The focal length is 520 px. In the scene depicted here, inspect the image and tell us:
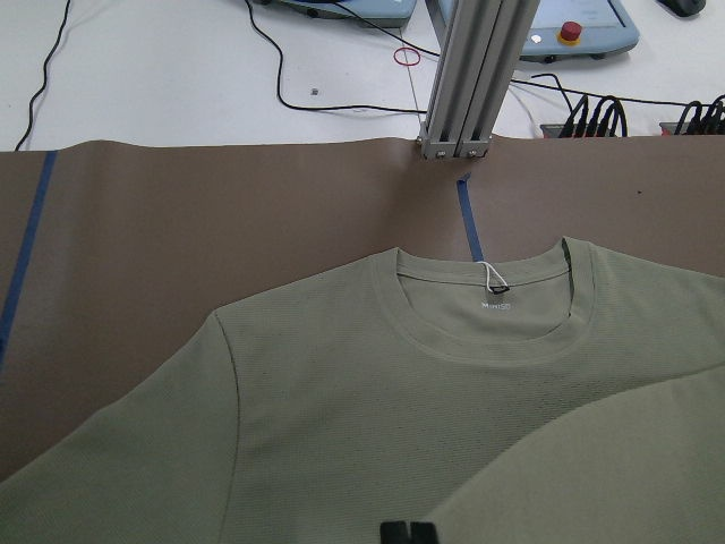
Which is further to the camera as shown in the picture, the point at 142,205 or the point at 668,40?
the point at 668,40

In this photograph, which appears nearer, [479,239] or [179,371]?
[179,371]

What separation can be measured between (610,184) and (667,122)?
29.3cm

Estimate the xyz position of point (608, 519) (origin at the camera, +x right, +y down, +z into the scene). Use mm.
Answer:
(167, 170, 356)

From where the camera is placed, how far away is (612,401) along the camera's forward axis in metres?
0.413

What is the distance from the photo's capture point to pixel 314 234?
0.481 meters

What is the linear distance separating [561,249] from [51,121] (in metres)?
0.638

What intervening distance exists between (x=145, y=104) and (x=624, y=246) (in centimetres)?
61.0

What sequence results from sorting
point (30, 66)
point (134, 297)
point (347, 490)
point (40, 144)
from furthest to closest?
point (30, 66) → point (40, 144) → point (134, 297) → point (347, 490)

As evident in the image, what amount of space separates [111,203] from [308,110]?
0.323 metres

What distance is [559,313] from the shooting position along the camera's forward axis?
45.3 centimetres

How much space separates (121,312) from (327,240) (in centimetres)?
18.3

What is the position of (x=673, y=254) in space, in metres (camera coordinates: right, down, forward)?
(0.294, -0.015, 0.498)

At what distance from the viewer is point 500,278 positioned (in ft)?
1.529

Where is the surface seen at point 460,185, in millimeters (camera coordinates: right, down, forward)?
(97, -85, 524)

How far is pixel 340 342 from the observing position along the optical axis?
1.397ft

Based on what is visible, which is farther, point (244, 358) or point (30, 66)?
point (30, 66)

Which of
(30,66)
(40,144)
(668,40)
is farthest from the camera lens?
(668,40)

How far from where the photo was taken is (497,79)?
0.459m

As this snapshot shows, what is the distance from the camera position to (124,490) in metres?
0.359

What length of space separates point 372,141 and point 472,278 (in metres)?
0.185

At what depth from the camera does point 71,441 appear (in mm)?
373

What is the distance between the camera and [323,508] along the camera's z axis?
359mm
